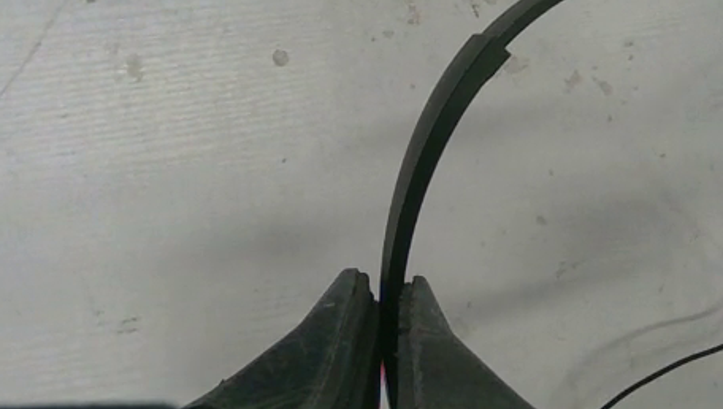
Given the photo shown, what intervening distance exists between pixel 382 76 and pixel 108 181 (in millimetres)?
122

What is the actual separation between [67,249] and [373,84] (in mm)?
143

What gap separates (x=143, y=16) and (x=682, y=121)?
253 mm

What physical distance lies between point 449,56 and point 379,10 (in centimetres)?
3.7

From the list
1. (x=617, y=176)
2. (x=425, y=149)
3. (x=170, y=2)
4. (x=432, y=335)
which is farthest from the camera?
(x=617, y=176)

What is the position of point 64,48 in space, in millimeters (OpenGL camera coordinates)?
(-116, 61, -278)

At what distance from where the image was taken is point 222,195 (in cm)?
29.2

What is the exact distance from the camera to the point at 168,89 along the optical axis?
286mm

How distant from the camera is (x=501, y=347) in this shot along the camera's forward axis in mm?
318

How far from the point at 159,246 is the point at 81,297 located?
36 mm

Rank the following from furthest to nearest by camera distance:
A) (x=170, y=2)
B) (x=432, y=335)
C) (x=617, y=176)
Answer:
(x=617, y=176) → (x=170, y=2) → (x=432, y=335)

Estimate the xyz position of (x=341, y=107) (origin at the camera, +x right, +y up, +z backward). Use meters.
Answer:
(-0.008, 0.042, -0.299)

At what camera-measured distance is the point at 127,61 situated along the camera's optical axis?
0.927 ft

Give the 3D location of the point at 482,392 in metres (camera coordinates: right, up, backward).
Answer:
(0.015, -0.023, -0.081)

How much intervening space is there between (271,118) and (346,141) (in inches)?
1.31

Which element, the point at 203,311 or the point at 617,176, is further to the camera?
the point at 617,176

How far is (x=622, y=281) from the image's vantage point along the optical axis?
328mm

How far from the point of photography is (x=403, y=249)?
13.2 centimetres

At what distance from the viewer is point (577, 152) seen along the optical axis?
32.0 cm

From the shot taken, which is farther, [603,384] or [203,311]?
[603,384]

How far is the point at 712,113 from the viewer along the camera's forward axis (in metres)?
0.332

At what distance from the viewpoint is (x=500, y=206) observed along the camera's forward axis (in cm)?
31.5
